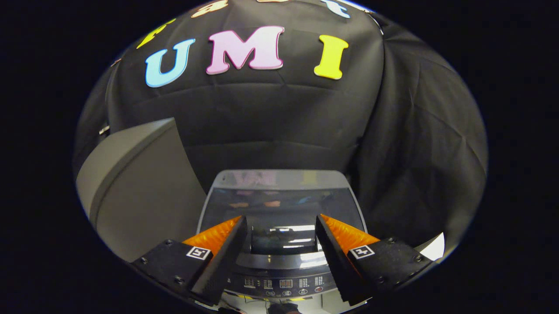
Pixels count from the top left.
Of the spot at pixel 361,97 and the spot at pixel 191,86, is the latter farther from the camera? (yes/no) no
Distance of the spot at pixel 216,247 relative to the spot at pixel 191,86 (centimeters)? about 65.2cm
i need the depth for the spot at pixel 259,142
Report lengths in centimeters. about 60.3cm
What distance separates the spot at pixel 216,247 from the camera (centimeters)? about 7.8cm
